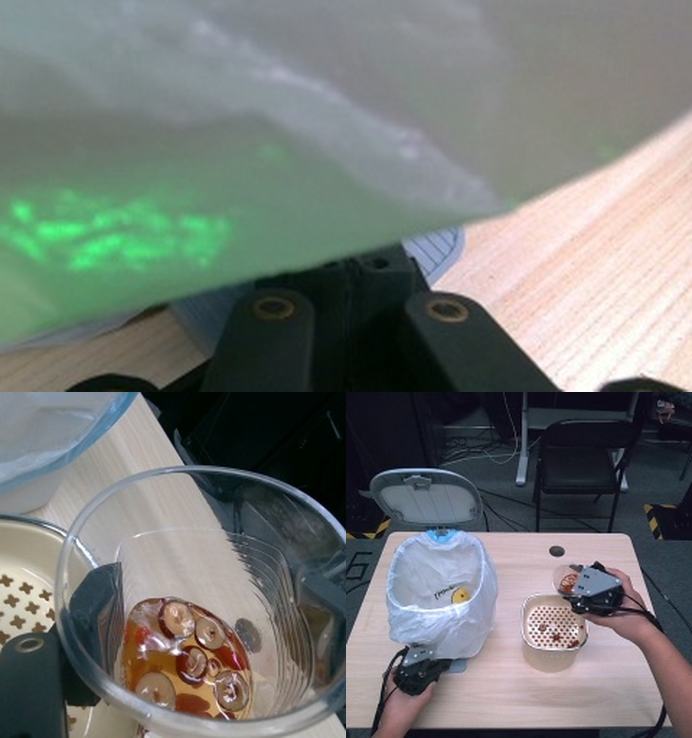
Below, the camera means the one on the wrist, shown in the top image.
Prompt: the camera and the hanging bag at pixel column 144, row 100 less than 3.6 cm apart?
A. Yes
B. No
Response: B. No

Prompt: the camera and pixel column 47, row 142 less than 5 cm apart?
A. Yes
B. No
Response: B. No

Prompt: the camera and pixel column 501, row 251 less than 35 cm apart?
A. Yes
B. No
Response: A. Yes

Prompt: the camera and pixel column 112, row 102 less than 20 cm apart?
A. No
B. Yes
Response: B. Yes

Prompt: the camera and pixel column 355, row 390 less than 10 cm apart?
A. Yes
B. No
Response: A. Yes

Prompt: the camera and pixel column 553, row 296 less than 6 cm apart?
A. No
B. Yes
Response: A. No

